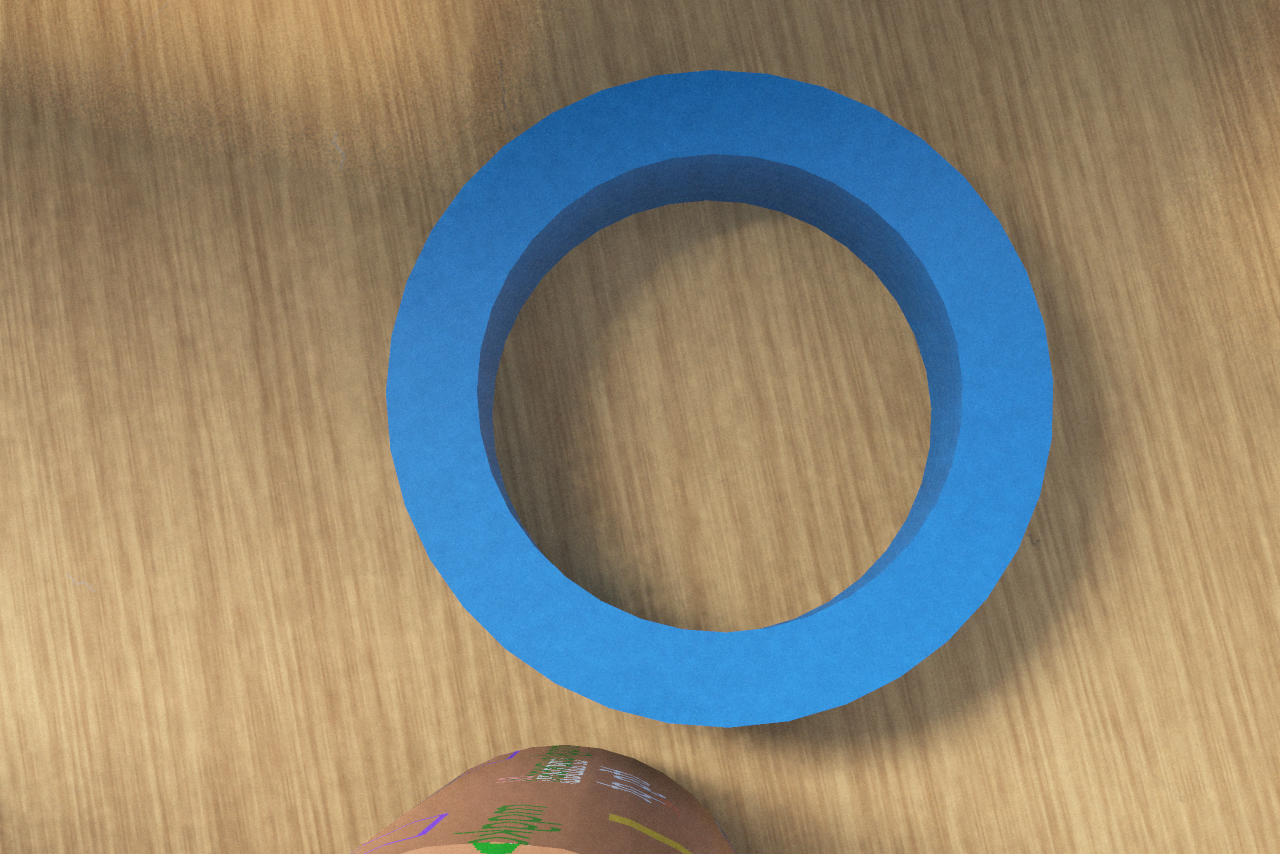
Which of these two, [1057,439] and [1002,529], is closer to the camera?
[1002,529]

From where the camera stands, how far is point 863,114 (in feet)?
0.751

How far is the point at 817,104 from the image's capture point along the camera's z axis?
229mm

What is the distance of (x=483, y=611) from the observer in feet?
0.711

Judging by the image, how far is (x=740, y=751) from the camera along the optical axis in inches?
9.33

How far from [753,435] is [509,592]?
0.054 meters

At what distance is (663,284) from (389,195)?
2.01 inches

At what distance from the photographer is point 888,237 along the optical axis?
0.231m

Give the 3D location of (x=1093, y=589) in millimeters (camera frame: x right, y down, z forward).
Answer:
(77, 28, 241)

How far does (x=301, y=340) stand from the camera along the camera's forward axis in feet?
0.813

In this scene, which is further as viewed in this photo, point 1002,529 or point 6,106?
point 6,106

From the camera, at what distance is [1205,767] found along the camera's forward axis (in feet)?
0.777

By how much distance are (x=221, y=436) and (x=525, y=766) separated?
3.52 inches

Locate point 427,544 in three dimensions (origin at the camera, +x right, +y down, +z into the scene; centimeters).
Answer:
(-3.3, 1.8, 21.8)

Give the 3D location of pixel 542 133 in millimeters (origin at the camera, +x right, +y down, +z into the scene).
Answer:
(-16, -47, 228)

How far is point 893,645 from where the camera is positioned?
8.50 inches

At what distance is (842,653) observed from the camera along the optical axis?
0.708 feet

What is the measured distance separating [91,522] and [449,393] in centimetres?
7.1

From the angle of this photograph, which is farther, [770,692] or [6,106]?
[6,106]

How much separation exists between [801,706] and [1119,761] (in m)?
0.061

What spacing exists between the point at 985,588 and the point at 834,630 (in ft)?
0.079
